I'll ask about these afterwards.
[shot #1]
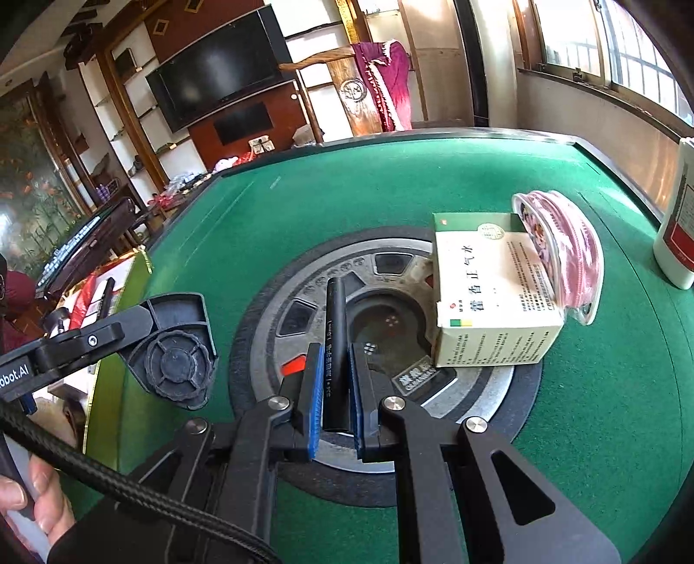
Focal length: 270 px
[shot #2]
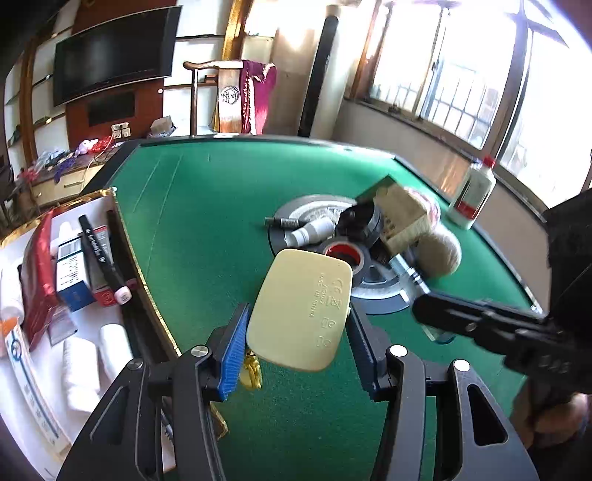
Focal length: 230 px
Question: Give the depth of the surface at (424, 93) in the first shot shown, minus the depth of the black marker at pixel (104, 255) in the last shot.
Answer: 1270 mm

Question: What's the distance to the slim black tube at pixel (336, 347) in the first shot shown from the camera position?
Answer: roughly 121 mm

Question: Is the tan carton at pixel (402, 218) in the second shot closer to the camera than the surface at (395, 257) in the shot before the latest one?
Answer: no

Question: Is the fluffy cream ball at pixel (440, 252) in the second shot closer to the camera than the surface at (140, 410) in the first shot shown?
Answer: no

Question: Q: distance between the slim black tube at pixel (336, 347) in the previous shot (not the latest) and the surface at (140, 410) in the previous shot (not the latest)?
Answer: roughly 209 mm

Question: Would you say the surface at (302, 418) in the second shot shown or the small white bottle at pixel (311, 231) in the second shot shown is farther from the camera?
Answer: the small white bottle at pixel (311, 231) in the second shot shown

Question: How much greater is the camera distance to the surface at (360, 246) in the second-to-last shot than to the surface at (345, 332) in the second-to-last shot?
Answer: roughly 121 mm

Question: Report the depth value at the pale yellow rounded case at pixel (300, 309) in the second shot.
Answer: roughly 106 mm

